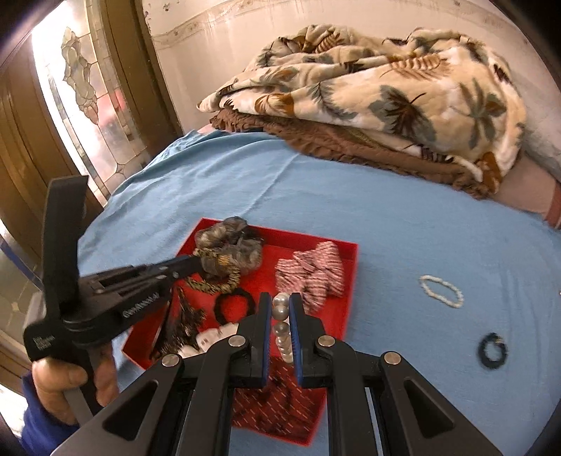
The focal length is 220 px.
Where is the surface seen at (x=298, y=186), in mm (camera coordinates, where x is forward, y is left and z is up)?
(407, -41, 109)

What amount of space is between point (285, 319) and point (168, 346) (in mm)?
159

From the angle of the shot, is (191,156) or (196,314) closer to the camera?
(196,314)

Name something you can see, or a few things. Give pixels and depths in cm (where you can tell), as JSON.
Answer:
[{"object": "black hair tie", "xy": [233, 305]}, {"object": "folded leaf-print blanket", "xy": [386, 98], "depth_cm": 30.5}, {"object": "red-and-white striped scrunchie", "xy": [312, 274], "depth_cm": 24.3}, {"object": "red tray", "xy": [349, 281], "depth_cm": 24.4}, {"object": "glass door", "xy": [81, 105]}, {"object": "dark bracelet", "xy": [493, 351]}]

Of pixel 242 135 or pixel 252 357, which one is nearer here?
pixel 252 357

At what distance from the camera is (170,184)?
1.596 ft

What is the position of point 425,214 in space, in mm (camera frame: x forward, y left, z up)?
(318, -267, 51)

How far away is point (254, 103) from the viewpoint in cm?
46.0

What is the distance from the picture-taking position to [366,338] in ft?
0.701

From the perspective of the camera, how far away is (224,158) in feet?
1.657

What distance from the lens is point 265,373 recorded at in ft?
0.224

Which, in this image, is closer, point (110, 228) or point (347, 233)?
point (347, 233)

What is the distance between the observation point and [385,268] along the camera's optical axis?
26.8 cm

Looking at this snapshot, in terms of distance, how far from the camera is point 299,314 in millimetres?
101

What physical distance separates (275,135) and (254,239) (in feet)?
1.175

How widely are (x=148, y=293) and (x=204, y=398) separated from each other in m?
0.095

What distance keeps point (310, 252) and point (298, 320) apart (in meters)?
0.177

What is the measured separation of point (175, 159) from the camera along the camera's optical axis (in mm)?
537
